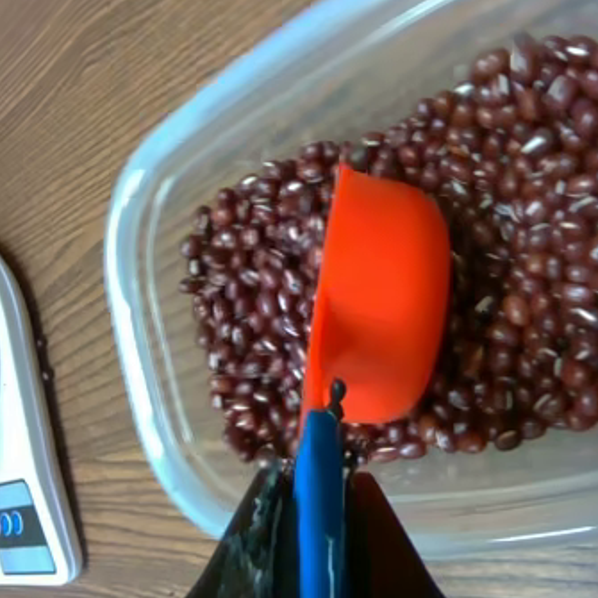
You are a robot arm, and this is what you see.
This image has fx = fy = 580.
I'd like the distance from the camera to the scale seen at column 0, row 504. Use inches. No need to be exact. 13 inches.
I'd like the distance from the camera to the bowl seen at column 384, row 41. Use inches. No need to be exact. 5 inches.
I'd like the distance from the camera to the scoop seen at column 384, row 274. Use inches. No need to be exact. 5 inches.
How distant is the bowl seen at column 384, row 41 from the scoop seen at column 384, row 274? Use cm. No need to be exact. 5 centimetres.
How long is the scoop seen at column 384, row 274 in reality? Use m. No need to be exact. 0.06 metres.
